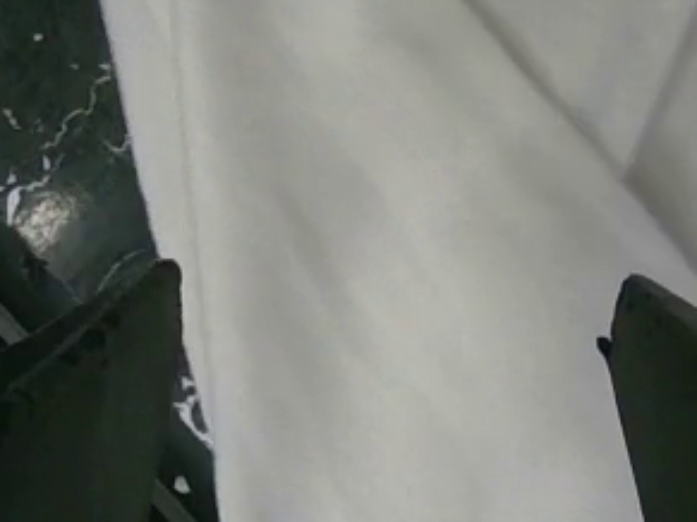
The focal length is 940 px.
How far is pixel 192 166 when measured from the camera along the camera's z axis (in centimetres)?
24.3

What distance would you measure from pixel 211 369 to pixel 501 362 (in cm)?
7.8

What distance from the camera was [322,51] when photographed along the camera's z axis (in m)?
0.225

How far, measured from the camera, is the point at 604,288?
0.226 m

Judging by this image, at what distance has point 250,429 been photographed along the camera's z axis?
0.253 m

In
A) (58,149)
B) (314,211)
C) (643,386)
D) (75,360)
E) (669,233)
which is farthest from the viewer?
(58,149)

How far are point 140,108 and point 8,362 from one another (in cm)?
14.8

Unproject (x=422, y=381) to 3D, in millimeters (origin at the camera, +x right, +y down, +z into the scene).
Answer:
(19, 31, 246)

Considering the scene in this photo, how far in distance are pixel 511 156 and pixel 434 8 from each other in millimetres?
40

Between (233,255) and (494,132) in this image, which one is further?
(233,255)

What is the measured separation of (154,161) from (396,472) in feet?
0.338

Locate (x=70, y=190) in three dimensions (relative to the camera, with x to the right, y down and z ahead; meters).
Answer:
(-0.080, -0.021, 0.273)

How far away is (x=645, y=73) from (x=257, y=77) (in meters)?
0.093

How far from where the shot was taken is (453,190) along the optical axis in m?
0.230

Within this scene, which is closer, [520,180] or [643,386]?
[643,386]

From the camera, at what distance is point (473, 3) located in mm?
213

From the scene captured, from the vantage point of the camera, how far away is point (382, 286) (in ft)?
0.795

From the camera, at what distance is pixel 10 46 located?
0.263 metres

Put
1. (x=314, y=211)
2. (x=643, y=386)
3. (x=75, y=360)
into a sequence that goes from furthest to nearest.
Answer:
1. (x=314, y=211)
2. (x=643, y=386)
3. (x=75, y=360)

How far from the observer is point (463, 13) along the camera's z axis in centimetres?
21.5

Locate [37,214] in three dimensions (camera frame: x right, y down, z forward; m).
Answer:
(-0.091, -0.014, 0.280)

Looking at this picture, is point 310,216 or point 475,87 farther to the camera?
point 310,216

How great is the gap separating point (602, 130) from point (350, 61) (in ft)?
0.204
